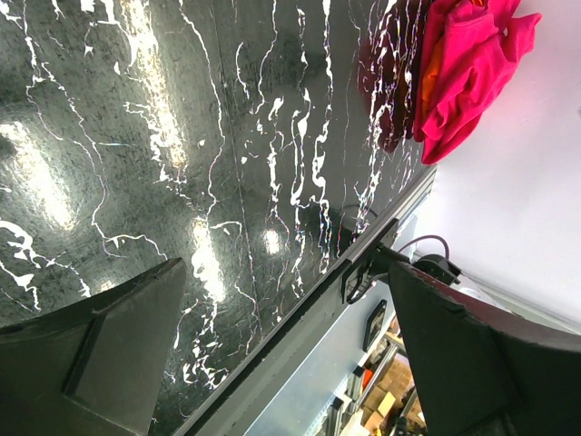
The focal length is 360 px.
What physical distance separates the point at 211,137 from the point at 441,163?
0.703 m

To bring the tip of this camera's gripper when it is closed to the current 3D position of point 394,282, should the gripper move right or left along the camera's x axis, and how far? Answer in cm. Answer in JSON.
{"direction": "right", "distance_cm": 4.3}

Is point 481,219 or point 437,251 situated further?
point 437,251

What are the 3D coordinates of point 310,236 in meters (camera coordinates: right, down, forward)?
(0.024, 0.019, 0.450)

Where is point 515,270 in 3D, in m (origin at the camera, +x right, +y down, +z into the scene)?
(0.543, 0.119, 0.853)

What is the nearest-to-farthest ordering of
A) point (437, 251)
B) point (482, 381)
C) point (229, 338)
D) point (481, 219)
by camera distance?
point (482, 381), point (229, 338), point (481, 219), point (437, 251)

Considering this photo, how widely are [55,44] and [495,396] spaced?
21.1cm

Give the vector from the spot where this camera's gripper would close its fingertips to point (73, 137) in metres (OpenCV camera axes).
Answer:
(-0.112, -0.063, 0.034)

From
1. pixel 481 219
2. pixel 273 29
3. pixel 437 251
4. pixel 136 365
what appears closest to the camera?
pixel 136 365

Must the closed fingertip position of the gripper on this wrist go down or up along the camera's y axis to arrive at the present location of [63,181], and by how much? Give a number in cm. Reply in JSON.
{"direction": "up", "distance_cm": 4.1}

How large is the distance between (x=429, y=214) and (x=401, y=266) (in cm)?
85.0

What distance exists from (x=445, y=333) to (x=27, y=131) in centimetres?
19.6

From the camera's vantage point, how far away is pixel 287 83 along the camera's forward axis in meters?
0.299

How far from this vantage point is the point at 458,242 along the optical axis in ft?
3.002

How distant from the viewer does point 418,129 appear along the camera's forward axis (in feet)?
1.852

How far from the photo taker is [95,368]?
8.1cm

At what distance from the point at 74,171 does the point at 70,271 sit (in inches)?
2.46

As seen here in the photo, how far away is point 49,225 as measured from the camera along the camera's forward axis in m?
0.191

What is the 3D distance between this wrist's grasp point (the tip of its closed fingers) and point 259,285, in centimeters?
25.1

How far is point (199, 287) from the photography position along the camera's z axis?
312mm

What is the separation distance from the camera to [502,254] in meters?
0.854

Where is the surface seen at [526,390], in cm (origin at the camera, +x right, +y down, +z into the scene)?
(4.2, 3.0, 6.2)

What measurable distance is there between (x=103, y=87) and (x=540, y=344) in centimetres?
21.0

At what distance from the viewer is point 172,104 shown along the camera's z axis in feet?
0.723

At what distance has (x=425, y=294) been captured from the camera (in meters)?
0.109

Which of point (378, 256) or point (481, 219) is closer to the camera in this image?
point (378, 256)

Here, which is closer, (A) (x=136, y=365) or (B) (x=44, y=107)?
(A) (x=136, y=365)
